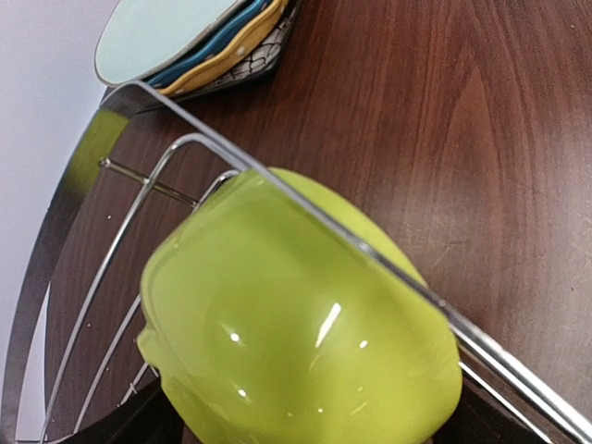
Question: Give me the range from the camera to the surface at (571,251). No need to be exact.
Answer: 11cm

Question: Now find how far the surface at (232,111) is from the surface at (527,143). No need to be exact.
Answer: 20cm

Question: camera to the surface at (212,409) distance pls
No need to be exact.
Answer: 6cm

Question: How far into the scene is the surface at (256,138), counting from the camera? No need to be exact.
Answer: 20cm

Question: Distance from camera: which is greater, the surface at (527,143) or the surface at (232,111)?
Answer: the surface at (232,111)

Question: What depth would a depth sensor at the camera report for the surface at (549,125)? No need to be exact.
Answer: 13cm

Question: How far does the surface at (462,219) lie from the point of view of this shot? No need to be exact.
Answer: 14cm

